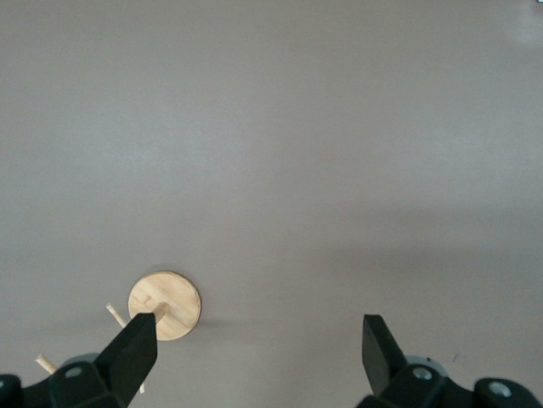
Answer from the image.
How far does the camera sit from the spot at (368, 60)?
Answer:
It's roughly 0.613m from the lens.
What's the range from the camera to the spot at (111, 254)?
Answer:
The camera is 0.660m from the spot at (111, 254).
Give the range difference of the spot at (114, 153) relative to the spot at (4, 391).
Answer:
It's 0.545m farther away.
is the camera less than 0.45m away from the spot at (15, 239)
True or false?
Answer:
False
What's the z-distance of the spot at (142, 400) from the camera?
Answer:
Somewhere near 0.686m.
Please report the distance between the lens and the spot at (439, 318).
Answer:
0.650m, roughly.
